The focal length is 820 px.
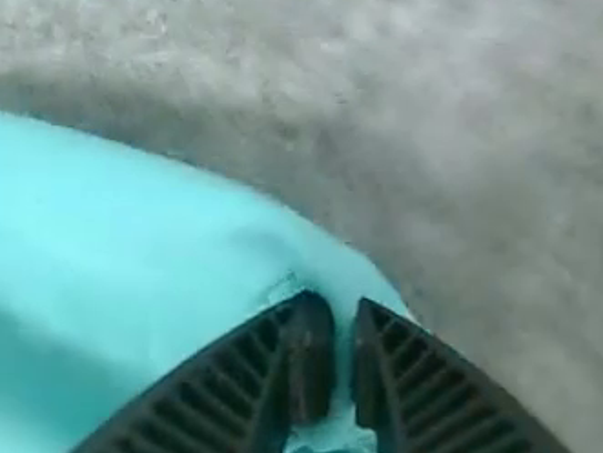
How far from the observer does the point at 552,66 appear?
0.510 feet

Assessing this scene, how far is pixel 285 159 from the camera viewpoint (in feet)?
0.506

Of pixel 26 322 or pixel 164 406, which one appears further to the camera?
pixel 26 322

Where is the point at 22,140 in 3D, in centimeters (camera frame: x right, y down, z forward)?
(-4.3, -1.4, 13.4)

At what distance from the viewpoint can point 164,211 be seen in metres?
0.137

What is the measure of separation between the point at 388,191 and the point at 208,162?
0.034 m

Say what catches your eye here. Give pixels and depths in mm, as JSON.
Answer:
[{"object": "teal cloth", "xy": [8, 312], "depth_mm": 143}]

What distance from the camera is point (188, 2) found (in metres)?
0.152

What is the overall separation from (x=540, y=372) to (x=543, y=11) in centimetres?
7.1

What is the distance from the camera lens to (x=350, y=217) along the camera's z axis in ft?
0.509

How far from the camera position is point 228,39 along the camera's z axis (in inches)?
6.01

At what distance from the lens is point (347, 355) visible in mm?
131

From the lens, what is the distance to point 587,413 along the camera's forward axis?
0.159 metres

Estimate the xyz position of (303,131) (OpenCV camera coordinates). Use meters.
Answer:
(0.000, -0.018, 0.154)

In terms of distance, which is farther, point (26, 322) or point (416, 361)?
point (26, 322)

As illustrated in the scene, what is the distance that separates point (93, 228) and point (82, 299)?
0.012 meters
